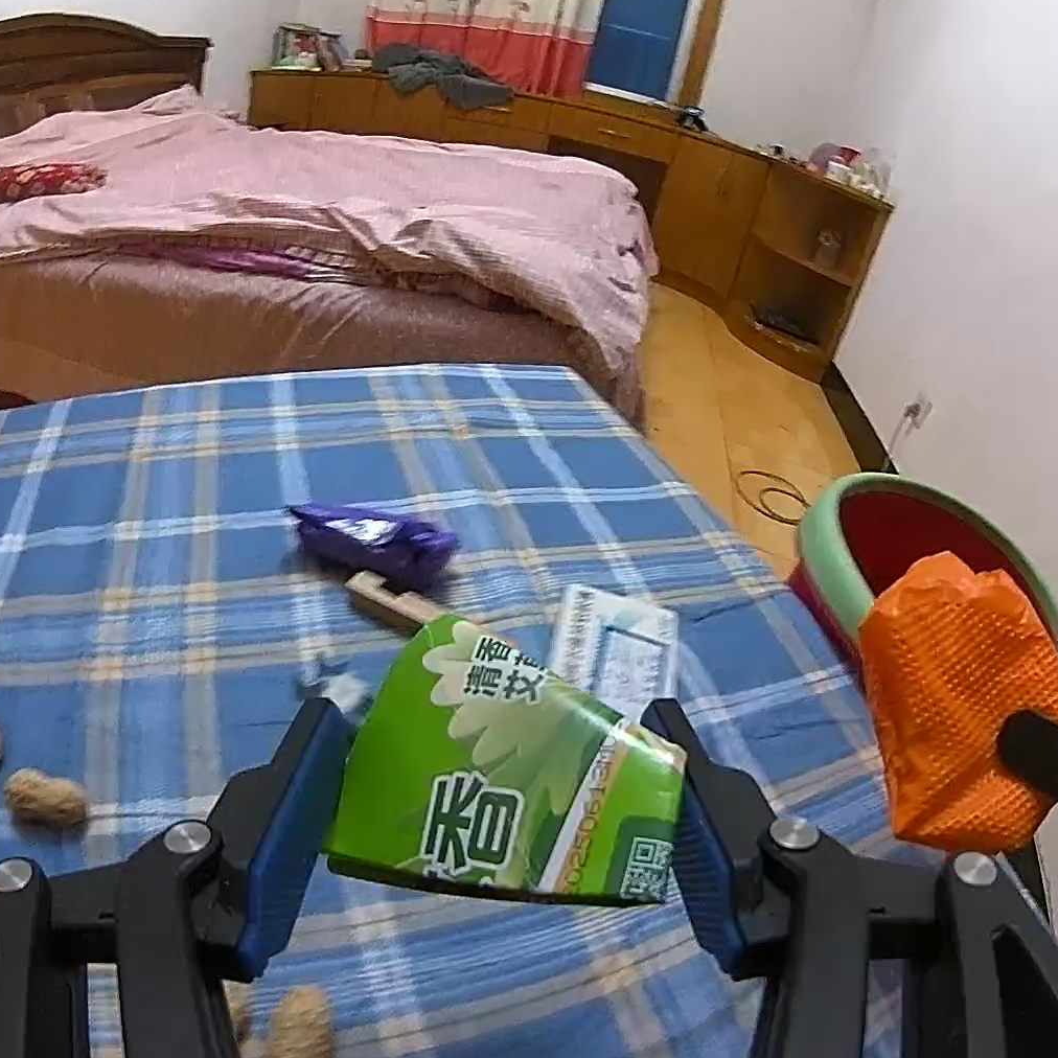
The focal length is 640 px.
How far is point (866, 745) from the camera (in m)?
0.250
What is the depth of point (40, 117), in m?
1.446
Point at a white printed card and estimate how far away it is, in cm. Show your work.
Position in the image: (617, 650)
Edge pixels: (553, 637), (676, 668)
Size in pixels = √((676 - 553)² + (668 - 637)²) = 127 px
Physical size ≈ 5.1 cm
Depth = focal length · physical size / size in pixels = 640 · 5.1 / 127 = 25.7 cm
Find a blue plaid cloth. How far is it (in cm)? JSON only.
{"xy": [89, 504], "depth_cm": 28.4}
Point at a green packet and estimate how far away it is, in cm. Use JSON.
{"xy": [507, 786], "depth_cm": 9.6}
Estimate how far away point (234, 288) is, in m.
0.867
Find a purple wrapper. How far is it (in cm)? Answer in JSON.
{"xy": [376, 541], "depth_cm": 27.0}
